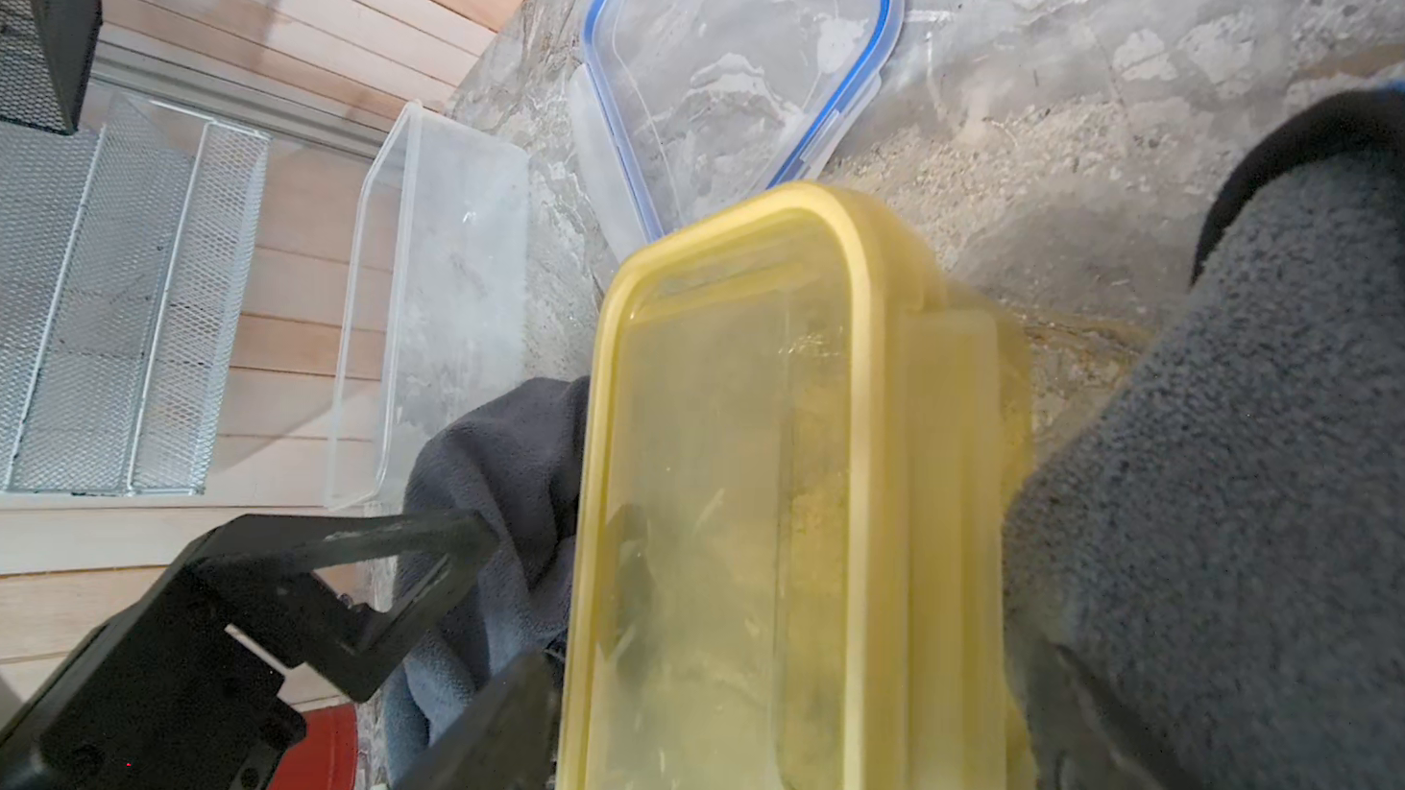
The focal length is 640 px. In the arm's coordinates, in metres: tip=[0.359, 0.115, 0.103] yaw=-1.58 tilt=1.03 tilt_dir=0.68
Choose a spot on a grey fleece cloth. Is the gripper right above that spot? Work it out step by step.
Grey fleece cloth: at (1252, 552)
Spot straight below the gripper: (876, 666)
Error right in the picture ≈ 0.051 m
Error up in the picture ≈ 0.018 m
Picture right, in the arm's axes = (cos(yaw), sin(yaw)) = (cos(-1.58), sin(-1.58)) = (-0.009, -1.000)
Picture up, in the arm's axes = (-sin(yaw), cos(yaw)) = (1.000, -0.009)
Move = error right × picture right + error up × picture up = 0.051 × (-0.009, -1.000) + 0.018 × (1.000, -0.009) = (0.018, -0.051) m
Target = tip + move = (0.359, 0.115) + (0.018, -0.051) = (0.377, 0.064) m
Length of the move = √(0.018² + (-0.051)²) = 0.054 m
Lined up (within 0.02 m)? 0.054 ≥ 0.02, so no
